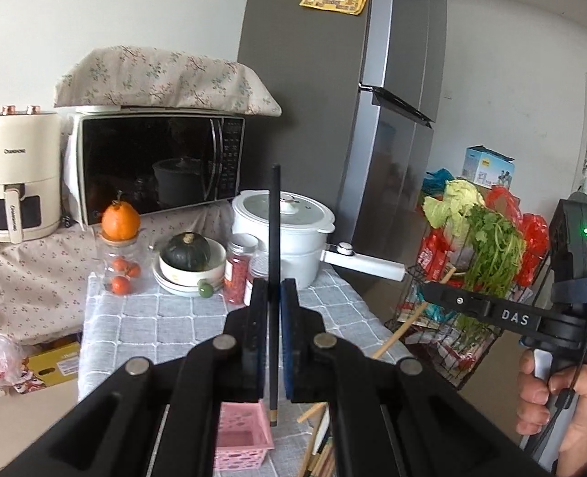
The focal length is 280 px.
Prompt: Estimate the real-world distance between the point at [379, 175] and the point at [249, 27].
Response: ~28.7 inches.

Prompt: Measure the straight-line distance from the point at [366, 415] to the point at [403, 182].
Response: ~44.6 inches.

Prompt: please estimate depth for the point at [469, 159]
Response: ~43.6 inches.

Prompt: Between the point at [314, 224] and the point at [469, 159], what's the distance?
Response: ~40.2 inches.

Prompt: What margin of depth does the point at [249, 27] have over the point at [179, 20]?
Response: ~6.1 inches.

